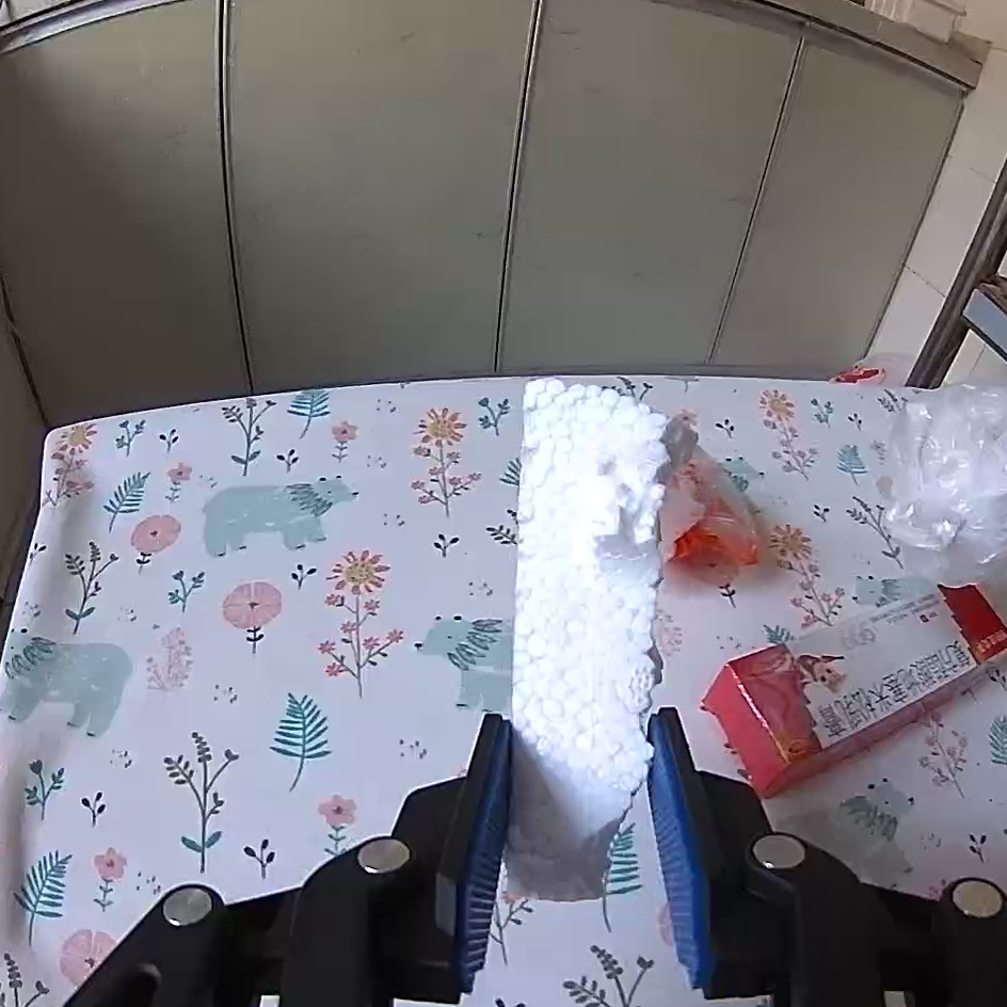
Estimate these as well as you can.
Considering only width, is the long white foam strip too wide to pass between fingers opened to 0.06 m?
No.
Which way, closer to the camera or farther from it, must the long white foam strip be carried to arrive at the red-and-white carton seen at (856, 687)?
Farther.
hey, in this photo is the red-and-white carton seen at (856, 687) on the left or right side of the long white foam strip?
Right.
